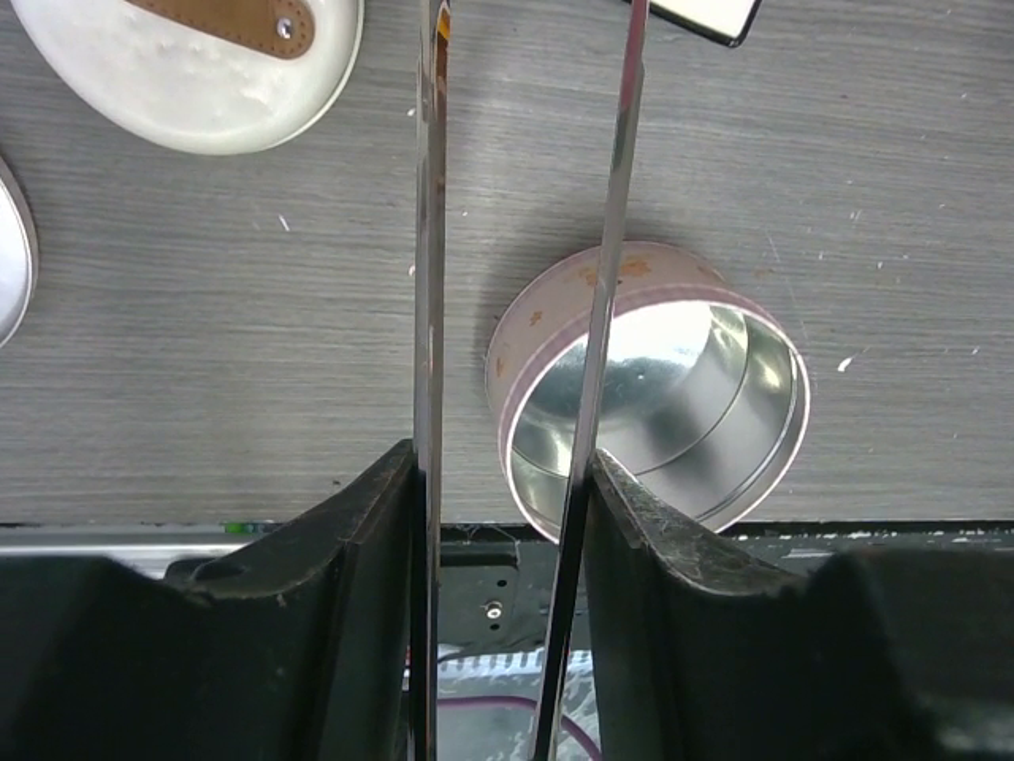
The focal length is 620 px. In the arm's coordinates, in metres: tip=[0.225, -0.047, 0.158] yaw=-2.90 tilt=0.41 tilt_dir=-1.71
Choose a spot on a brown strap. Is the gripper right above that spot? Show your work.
Brown strap: at (276, 27)
Going straight down, the gripper lands at: (449, 263)
Error right in the picture ~ -0.056 m
Error up in the picture ~ 0.090 m
Picture right, in the arm's axes = (cos(yaw), sin(yaw)) = (cos(-2.90), sin(-2.90)) = (-0.971, -0.239)
Picture up, in the arm's axes = (-sin(yaw), cos(yaw)) = (0.239, -0.971)
Move = error right * picture right + error up * picture up = -0.056 * (-0.971, -0.239) + 0.090 * (0.239, -0.971) = (0.076, -0.074) m
Goal = tip + move = (0.225, -0.047) + (0.076, -0.074) = (0.301, -0.121) m
Distance to move = sqrt(0.076**2 + (-0.074)**2) = 0.106 m
Lined up (within 0.02 m)? 0.106 >= 0.02, so no
